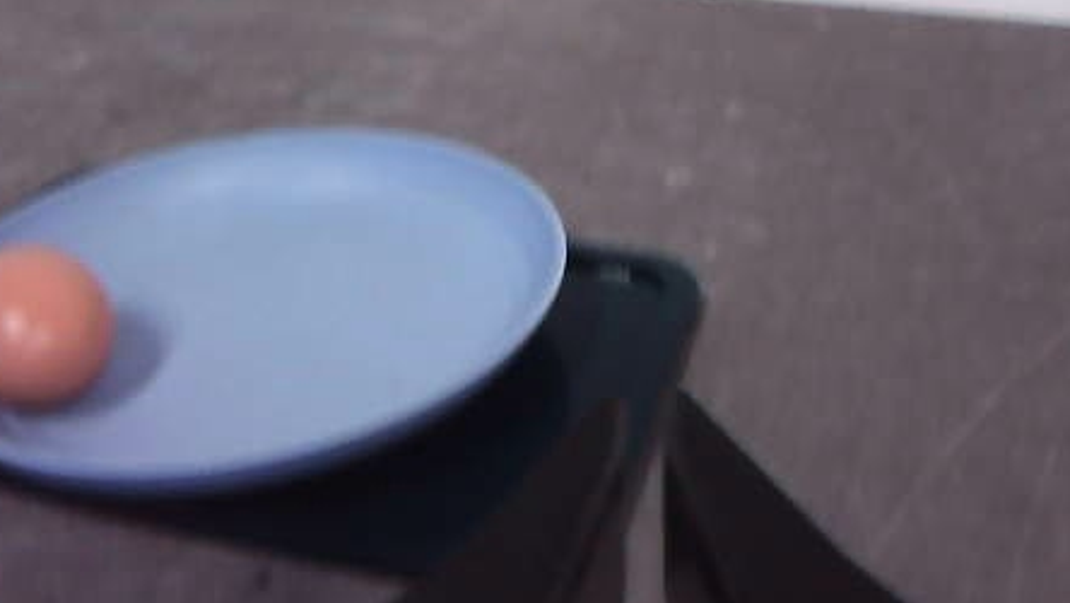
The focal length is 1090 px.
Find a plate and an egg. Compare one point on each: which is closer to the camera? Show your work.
Plate: pixel (316, 288), depth ≈ 38.3 cm
Egg: pixel (32, 322), depth ≈ 30.7 cm
Depths: 30.7 < 38.3
Answer: egg
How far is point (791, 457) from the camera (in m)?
0.330
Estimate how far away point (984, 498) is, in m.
0.319
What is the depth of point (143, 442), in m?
0.312
